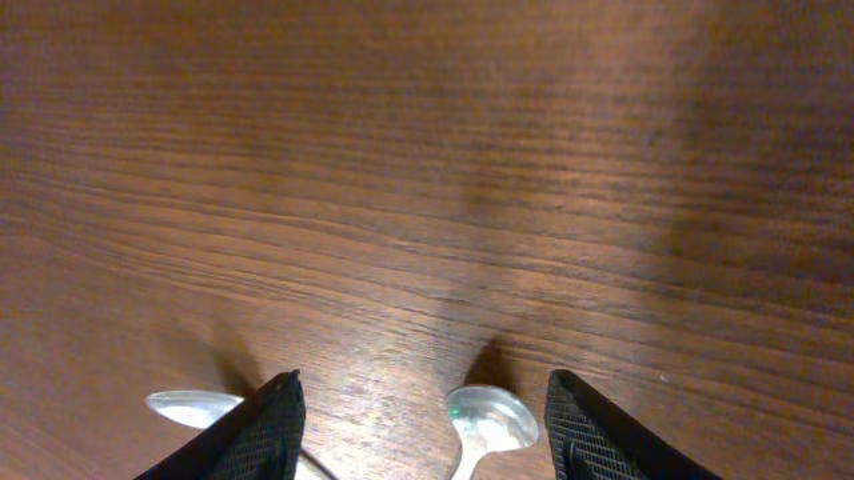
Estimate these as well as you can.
You point straight at the thin metal utensil near [494, 420] after moving two centimetres to the right and three centimetres down.
